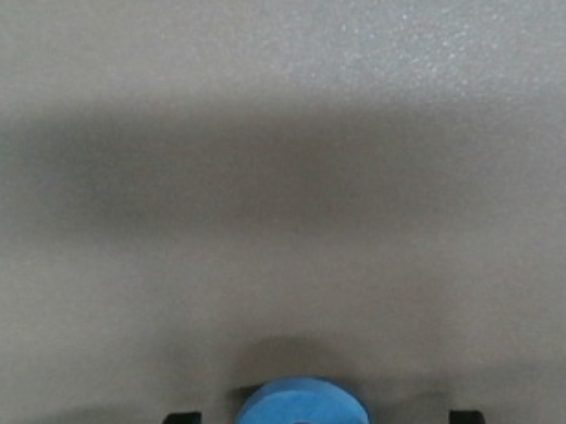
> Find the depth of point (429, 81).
Somewhere near 0.149 m.
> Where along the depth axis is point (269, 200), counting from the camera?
Roughly 0.157 m.
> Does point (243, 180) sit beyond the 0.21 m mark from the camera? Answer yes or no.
No.
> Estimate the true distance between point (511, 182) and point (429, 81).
That's roughly 0.028 m.
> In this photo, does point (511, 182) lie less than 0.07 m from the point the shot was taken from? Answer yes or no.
No.
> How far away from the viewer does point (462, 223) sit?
That's 0.153 m.
